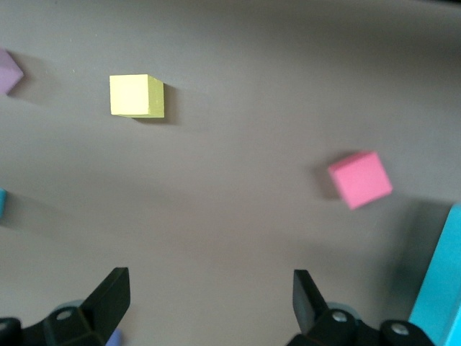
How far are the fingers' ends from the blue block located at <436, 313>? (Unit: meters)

Distance is 0.395 metres.

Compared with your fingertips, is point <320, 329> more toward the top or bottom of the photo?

Point <320, 329> is closer to the bottom edge than the fingertips.

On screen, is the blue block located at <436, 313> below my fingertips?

Yes.

